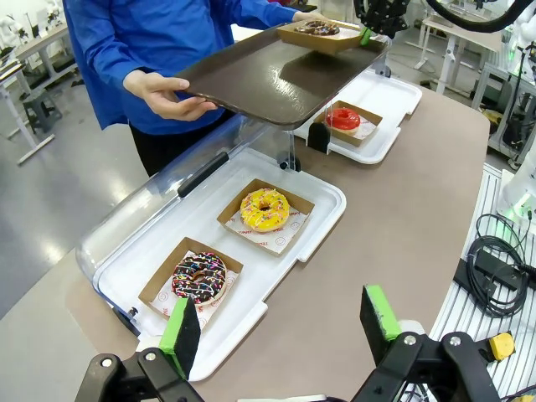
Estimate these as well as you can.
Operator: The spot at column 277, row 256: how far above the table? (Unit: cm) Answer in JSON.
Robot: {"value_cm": 1.7}
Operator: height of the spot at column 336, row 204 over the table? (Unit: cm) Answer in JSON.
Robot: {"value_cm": 2.1}
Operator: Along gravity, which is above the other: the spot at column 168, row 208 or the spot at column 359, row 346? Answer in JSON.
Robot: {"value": "spot at column 168, row 208"}
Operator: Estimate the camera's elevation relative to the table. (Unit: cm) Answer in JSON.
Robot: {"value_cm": 48.1}
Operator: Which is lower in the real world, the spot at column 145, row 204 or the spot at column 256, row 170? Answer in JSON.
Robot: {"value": "spot at column 256, row 170"}
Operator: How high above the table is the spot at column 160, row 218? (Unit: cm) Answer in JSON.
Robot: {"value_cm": 2.1}
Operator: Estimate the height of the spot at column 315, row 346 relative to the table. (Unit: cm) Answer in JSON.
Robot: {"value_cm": 0.0}
